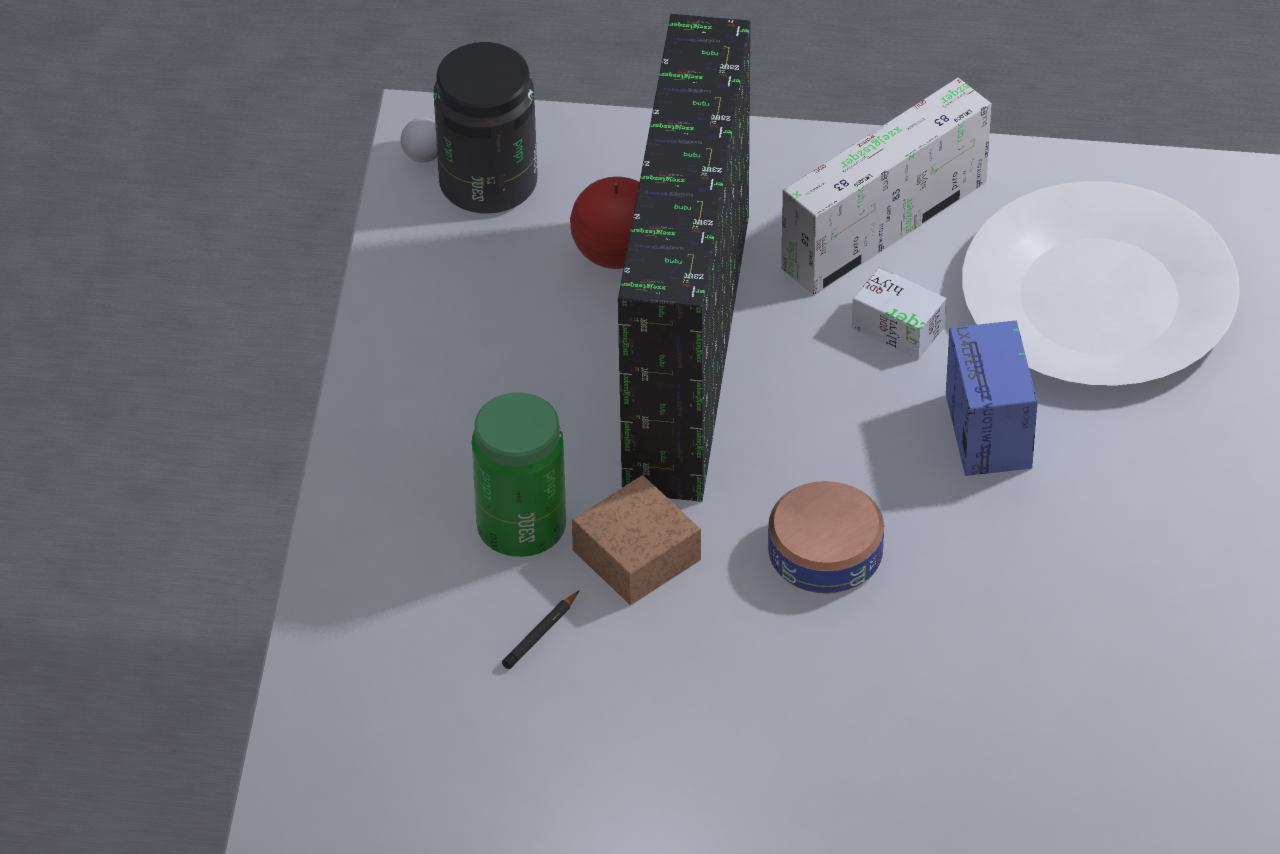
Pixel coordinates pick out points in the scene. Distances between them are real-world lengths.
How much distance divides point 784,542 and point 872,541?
0.211ft

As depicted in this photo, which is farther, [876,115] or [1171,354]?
[876,115]

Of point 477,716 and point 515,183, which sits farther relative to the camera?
point 515,183

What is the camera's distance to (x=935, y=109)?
3.699m

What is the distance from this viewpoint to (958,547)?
138.96 inches

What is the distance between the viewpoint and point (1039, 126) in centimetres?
471.1

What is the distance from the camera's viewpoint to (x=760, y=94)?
474.5cm

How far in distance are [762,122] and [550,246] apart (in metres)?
0.215

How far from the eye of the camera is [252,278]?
459.0cm

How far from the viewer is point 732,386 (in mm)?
3635

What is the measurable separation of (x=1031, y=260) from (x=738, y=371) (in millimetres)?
254

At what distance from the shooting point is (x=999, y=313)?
3664 mm

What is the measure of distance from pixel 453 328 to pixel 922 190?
0.380 m

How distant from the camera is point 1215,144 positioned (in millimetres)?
4693

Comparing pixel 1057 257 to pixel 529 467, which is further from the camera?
pixel 1057 257

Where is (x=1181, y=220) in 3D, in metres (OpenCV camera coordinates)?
(0.422, -0.161, 3.719)

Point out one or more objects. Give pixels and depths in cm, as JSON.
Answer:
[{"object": "jar", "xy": [519, 474], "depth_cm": 345.0}]

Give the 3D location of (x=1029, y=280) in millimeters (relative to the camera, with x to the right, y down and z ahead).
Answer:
(302, -113, 3698)
